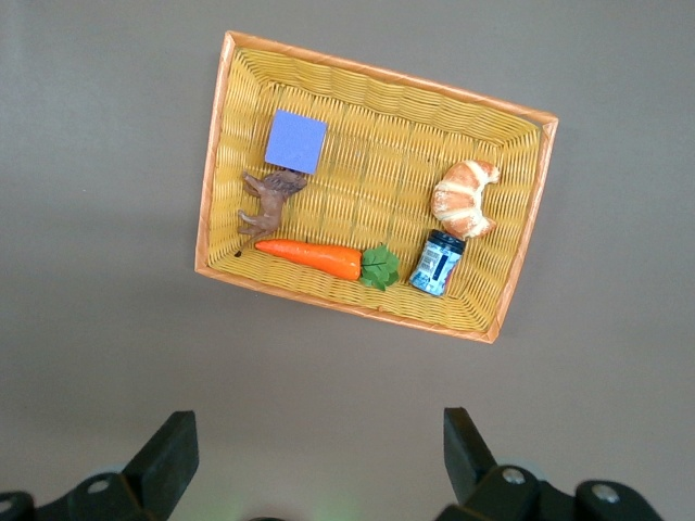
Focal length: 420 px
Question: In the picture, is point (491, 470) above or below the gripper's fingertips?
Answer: below

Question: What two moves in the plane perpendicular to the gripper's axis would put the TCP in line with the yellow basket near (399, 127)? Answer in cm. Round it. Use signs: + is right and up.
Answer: (+8, +19)

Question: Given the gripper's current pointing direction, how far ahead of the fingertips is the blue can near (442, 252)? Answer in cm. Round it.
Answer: 37

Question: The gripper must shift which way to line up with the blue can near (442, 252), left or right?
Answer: right

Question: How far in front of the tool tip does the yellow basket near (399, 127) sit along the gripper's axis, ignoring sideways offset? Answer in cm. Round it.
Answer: 40

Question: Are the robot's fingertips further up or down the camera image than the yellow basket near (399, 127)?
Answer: down

